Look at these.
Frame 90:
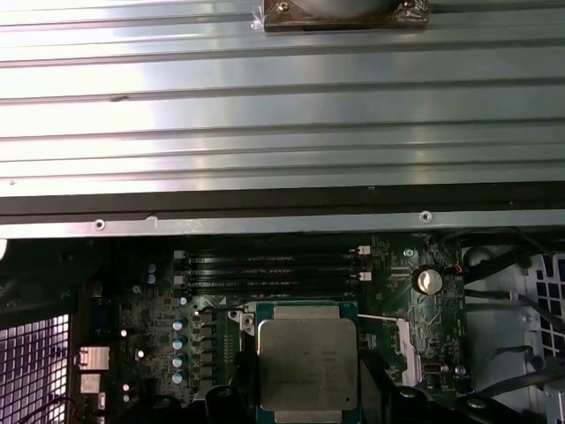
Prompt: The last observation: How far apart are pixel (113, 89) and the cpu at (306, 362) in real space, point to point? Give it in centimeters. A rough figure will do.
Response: 32 centimeters

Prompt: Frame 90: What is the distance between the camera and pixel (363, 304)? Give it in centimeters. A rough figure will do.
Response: 29 centimeters

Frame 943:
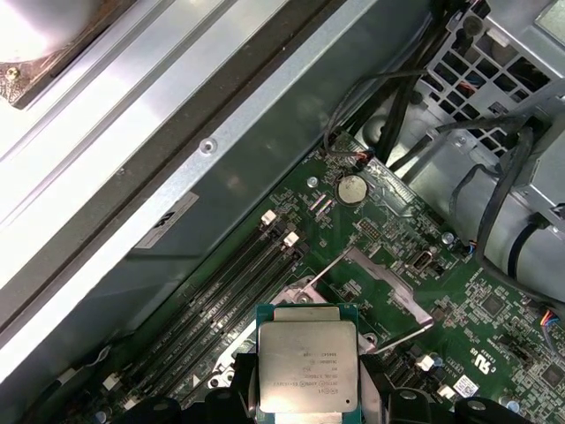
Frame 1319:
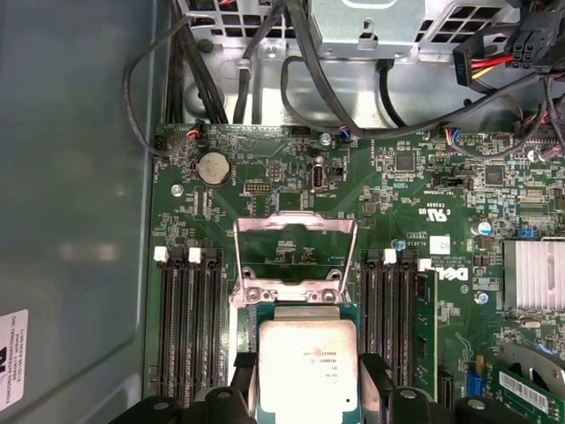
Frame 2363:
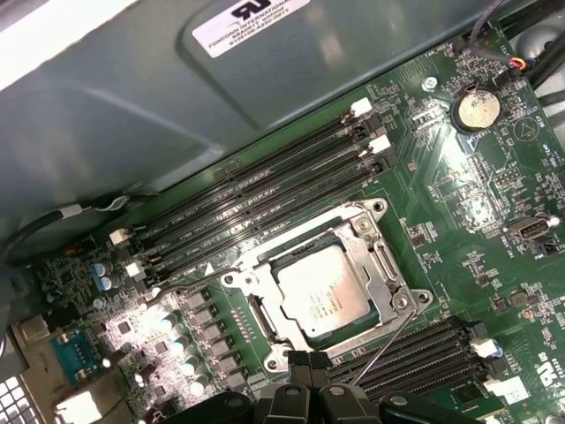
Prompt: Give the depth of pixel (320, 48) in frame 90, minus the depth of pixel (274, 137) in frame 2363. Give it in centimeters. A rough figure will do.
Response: 14 centimeters

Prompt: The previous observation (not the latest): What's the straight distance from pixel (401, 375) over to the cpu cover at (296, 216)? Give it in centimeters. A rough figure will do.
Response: 13 centimeters

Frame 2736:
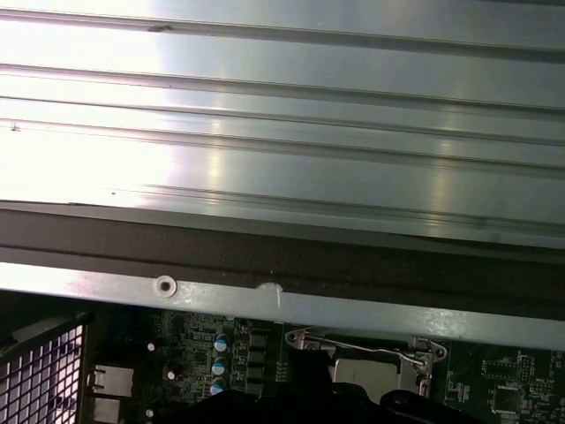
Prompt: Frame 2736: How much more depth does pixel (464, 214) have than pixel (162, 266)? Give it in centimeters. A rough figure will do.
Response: 16 centimeters

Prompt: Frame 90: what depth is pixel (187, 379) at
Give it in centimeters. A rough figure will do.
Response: 28 centimeters

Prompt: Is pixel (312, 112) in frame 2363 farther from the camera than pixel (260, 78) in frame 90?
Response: no

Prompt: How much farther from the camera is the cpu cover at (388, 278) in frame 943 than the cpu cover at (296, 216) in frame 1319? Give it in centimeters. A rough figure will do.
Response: 7 centimeters

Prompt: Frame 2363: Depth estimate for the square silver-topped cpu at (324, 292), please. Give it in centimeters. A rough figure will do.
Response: 19 centimeters

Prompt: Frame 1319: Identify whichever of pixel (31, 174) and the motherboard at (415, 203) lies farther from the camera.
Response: the motherboard at (415, 203)

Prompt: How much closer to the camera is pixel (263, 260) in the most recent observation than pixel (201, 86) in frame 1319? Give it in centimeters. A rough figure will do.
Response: 16 centimeters

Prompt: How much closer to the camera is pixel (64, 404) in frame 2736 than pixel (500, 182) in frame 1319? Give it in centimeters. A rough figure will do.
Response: 4 centimeters

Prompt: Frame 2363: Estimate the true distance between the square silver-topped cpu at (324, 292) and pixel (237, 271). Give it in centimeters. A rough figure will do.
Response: 5 centimeters

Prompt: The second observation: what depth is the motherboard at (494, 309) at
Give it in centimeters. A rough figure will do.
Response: 23 centimeters

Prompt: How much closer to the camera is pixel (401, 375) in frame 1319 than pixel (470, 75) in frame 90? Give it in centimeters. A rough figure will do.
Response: 11 centimeters

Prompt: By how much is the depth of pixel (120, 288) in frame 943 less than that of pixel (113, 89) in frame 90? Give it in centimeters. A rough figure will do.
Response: 18 centimeters

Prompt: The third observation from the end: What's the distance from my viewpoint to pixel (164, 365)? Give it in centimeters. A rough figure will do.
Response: 22 centimeters

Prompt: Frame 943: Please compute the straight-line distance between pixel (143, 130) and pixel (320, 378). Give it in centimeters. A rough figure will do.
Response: 22 centimeters

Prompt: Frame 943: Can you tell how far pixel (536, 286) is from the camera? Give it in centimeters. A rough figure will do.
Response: 25 centimeters

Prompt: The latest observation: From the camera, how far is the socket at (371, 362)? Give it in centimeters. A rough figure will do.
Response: 22 centimeters

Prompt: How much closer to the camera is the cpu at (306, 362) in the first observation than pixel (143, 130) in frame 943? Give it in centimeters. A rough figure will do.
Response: 13 centimeters

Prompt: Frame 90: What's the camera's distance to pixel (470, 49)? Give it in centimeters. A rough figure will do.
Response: 33 centimeters

